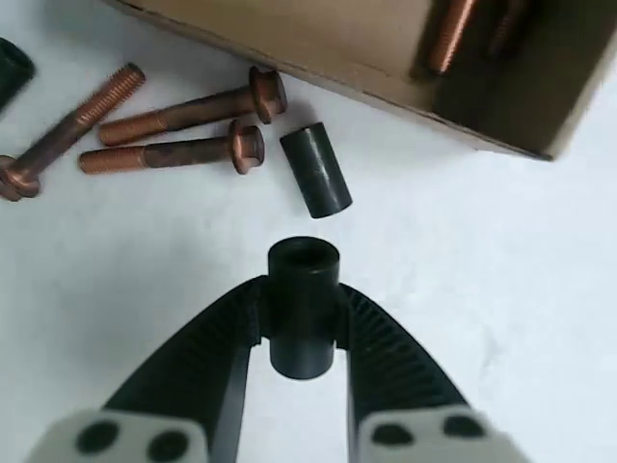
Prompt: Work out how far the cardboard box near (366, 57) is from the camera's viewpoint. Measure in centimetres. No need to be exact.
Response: I'd say 16 centimetres.

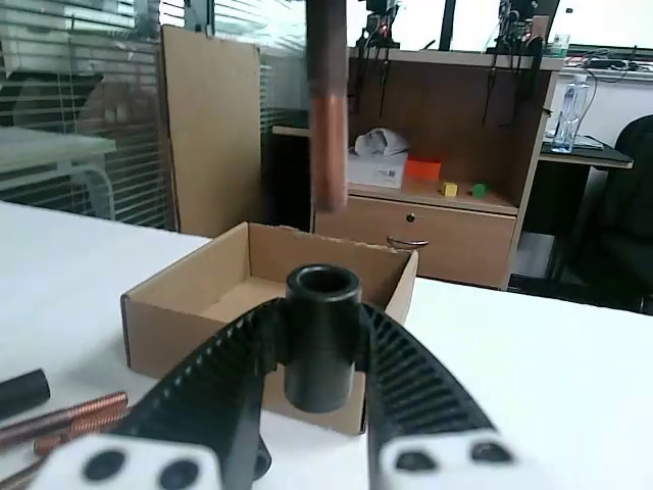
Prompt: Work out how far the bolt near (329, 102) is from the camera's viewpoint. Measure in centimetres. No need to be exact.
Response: I'd say 11 centimetres.

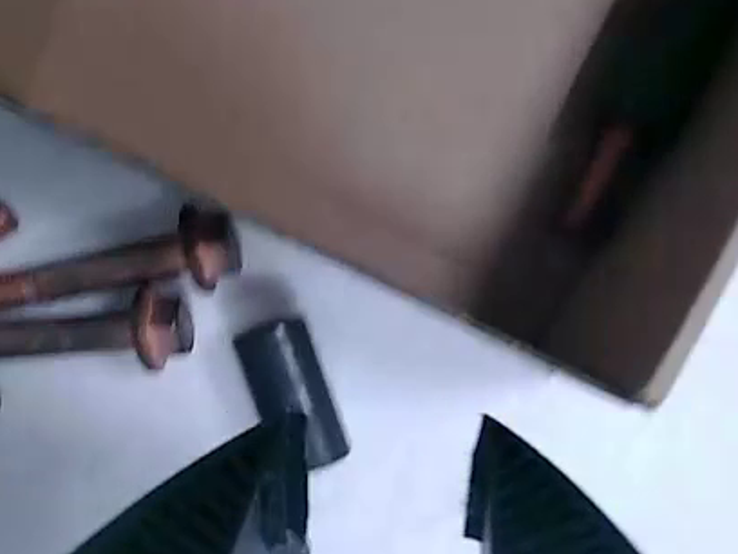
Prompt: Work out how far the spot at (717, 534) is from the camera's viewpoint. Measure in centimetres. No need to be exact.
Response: I'd say 20 centimetres.

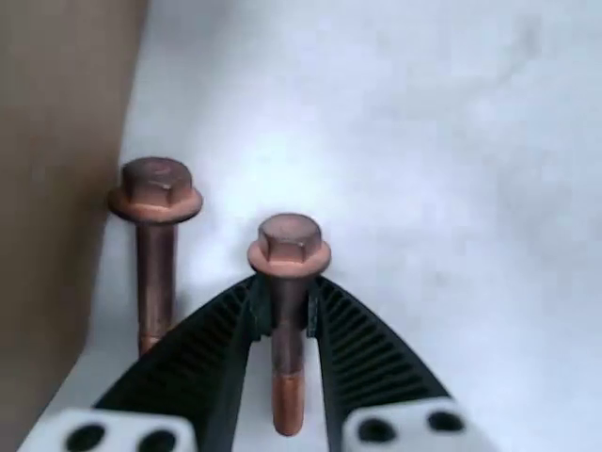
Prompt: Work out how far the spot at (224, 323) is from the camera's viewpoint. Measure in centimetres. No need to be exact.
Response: I'd say 11 centimetres.

